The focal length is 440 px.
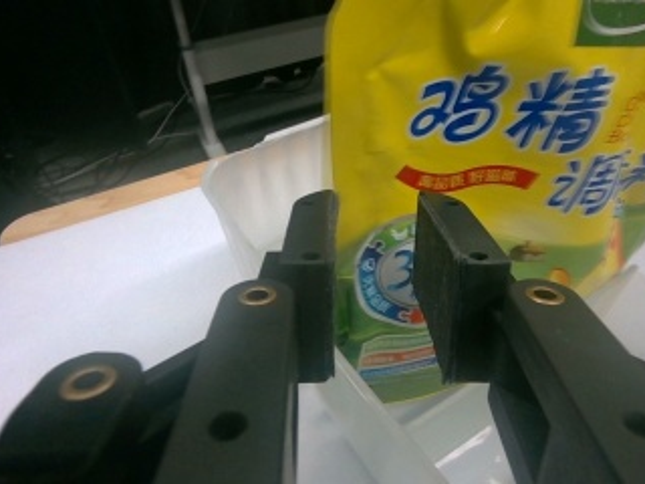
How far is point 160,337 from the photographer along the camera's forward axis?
25.4cm

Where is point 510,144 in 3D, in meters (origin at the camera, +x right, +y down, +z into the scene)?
(0.051, -0.026, 0.115)

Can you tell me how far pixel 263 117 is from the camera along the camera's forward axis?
6.242 ft

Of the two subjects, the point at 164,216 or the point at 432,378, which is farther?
the point at 164,216

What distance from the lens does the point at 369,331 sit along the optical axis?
15.1cm

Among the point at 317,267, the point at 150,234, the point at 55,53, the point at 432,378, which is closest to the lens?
the point at 317,267

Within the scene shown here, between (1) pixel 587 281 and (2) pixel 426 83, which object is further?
(1) pixel 587 281

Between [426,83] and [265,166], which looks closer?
[426,83]

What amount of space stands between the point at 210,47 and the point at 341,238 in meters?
1.623

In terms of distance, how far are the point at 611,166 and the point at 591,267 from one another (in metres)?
0.038

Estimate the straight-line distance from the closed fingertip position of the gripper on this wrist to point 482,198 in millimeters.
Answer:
41

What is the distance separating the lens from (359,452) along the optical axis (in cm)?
18.1

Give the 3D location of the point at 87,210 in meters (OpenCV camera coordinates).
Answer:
(-0.195, -0.026, 0.375)

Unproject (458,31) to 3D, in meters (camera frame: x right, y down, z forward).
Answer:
(0.031, -0.048, 0.098)

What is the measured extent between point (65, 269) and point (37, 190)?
1.441 meters

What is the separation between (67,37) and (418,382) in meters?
1.646

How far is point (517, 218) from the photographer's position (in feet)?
0.423

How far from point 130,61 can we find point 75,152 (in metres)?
0.412

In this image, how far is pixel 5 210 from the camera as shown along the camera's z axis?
1255 millimetres

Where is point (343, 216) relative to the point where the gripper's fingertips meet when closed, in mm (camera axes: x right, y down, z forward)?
(-5, -3, 21)

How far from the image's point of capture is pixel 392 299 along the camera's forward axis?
0.145m

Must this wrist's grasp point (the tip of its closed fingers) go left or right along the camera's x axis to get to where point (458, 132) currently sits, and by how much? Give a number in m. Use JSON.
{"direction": "right", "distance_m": 0.025}

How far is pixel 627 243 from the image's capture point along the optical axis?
0.154m

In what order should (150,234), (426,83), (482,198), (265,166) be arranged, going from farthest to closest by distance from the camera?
(150,234)
(265,166)
(482,198)
(426,83)

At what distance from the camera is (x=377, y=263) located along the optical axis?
13.8 centimetres

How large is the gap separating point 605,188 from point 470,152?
42mm

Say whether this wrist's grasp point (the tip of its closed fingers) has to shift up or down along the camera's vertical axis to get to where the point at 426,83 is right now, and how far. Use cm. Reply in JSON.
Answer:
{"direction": "up", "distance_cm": 3.4}
